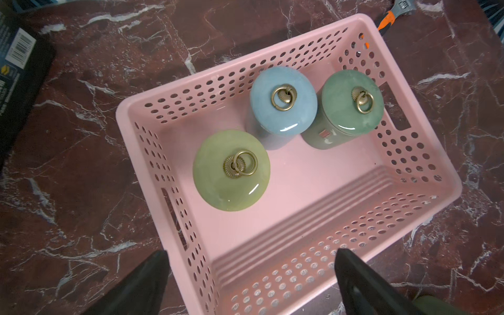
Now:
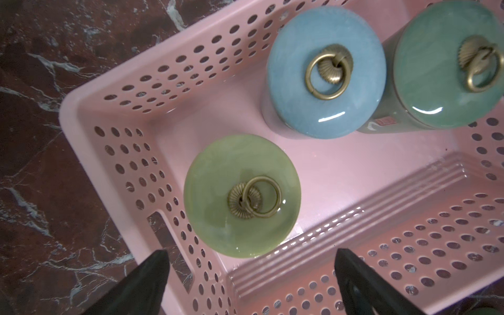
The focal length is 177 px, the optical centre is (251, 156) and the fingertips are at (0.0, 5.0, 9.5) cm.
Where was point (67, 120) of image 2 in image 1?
[121, 114]
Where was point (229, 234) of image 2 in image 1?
[223, 190]
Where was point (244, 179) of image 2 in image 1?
[234, 152]
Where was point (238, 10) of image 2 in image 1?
[235, 64]
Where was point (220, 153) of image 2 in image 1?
[219, 138]
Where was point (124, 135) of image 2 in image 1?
[148, 134]
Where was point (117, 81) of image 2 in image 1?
[157, 94]
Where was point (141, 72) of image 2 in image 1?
[172, 91]
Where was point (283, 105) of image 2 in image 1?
[259, 113]
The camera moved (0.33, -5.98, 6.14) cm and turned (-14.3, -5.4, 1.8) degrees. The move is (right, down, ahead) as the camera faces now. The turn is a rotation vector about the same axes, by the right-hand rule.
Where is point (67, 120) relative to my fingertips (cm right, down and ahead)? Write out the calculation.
Match in image 1: (121, 114)
Lens distortion: small
Corrected for the turn = (121, 114) rotated by (14.3, 5.4, -1.8) degrees = (133, 72)
Disparity in x = 133 - 67 = 66 px
Pixels from centre = 133 - 251 = -118 px
Depth = (focal length · move right - pixels from centre · move ahead) / disparity = (177 · 0.33 - (-118) · 6.14) / 66 = (58.41 - (-724.52)) / 66 = 782.93 / 66 = 11.9 cm
Right of the camera ≈ -12.5 cm
Down from the camera ≈ -2.3 cm
Offset = (right, down, depth) - fingertips = (-12.5, -2.3, 11.9) - (0.0, 5.0, 9.5) = (-12.5, -7.3, 2.4) cm
If I closed now, would that point be between the fingertips? no
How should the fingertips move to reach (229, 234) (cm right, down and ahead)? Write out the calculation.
Match in image 1: (223, 190)
Lens distortion: small
Corrected for the turn = (223, 190) rotated by (14.3, 5.4, -1.8) degrees = (241, 146)
Disparity in y = 146 - 234 = -88 px
Pixels from centre = 146 - 156 = -10 px
Depth = (focal length · move down - pixels from centre · move ahead) / disparity = (177 · (-5.98) - (-10) · 6.14) / (-88) = (-1058.46 - (-61.4)) / (-88) = -997.06 / (-88) = 11.3 cm
Right of the camera ≈ -1.4 cm
Down from the camera ≈ 4.7 cm
Offset = (right, down, depth) - fingertips = (-1.4, 4.7, 11.3) - (0.0, 5.0, 9.5) = (-1.4, -0.3, 1.8) cm
If I closed now, would that point be between the fingertips? no
